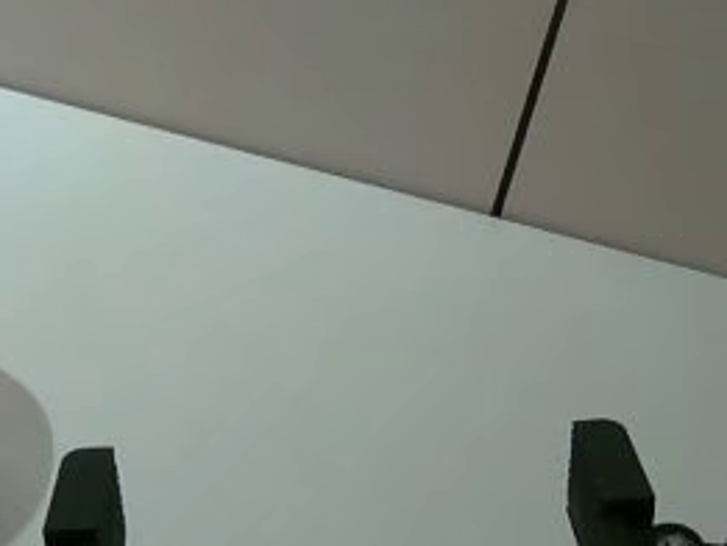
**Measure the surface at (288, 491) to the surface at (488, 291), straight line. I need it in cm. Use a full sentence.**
A straight line from the surface at (288, 491) to the surface at (488, 291) would be 13.8 cm long.

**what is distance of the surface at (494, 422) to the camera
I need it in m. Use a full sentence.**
Seen from the camera, the surface at (494, 422) lies at a depth of 0.421 m.

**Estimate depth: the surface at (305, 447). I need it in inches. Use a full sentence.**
In this image, the depth of the surface at (305, 447) is roughly 15.6 in.

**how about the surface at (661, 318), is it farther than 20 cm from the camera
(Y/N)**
Y.

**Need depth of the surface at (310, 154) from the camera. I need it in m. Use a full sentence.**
Measured from the camera, the surface at (310, 154) is 0.509 m away.

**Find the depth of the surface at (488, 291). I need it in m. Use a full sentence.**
The estimated depth of the surface at (488, 291) from the camera is 0.473 m.

